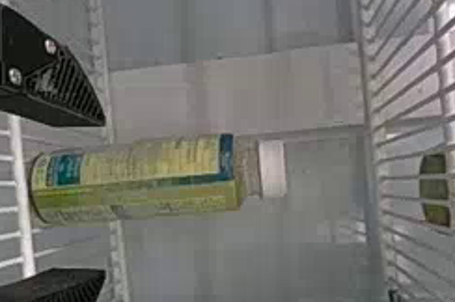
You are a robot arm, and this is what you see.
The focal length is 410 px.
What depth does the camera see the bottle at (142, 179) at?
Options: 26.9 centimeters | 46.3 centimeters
26.9 centimeters

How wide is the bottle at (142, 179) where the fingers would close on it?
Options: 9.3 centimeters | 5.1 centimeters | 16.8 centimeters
5.1 centimeters

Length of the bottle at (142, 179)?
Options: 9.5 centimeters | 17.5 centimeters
17.5 centimeters

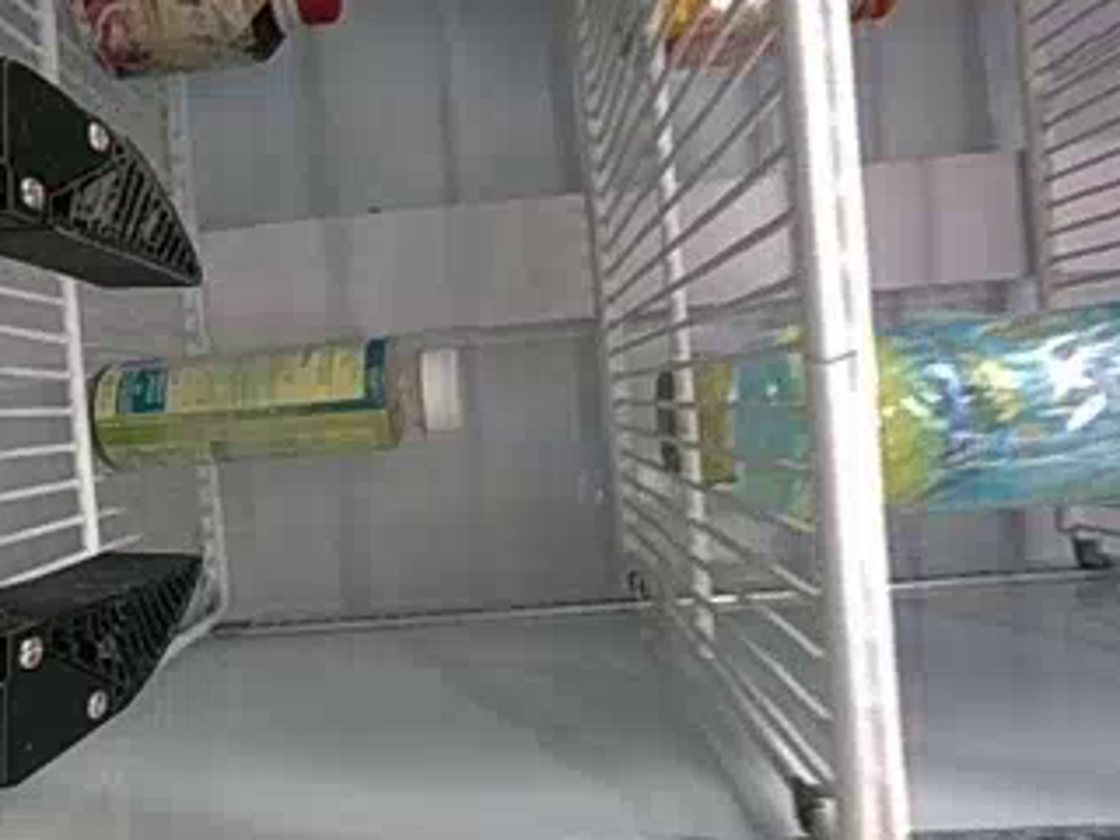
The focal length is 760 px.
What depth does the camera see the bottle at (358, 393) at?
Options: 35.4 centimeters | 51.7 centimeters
35.4 centimeters

